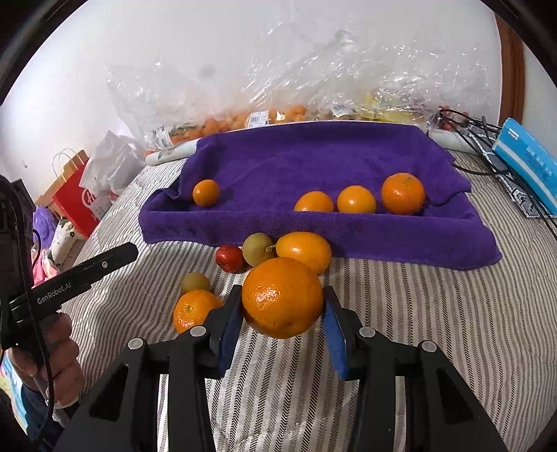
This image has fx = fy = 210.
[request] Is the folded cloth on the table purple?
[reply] Yes, it is.
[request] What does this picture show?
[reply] A black gripper reaches over a striped tabletop where orange and other round fruits sit on and around a folded purple cloth.
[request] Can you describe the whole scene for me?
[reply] A striped surface holds a purple cloth-like item with several round orange fruits on it, and more round items in orange, red and olive-brown in front. Black gripper fingers reach in from the bottom, with an orange fruit between them. Clear plastic bags with more orange items are at the back, and a hand is visible on the left.
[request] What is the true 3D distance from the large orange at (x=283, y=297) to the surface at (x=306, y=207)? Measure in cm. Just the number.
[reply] 9.7
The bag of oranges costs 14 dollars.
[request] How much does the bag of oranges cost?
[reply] 14 dollars
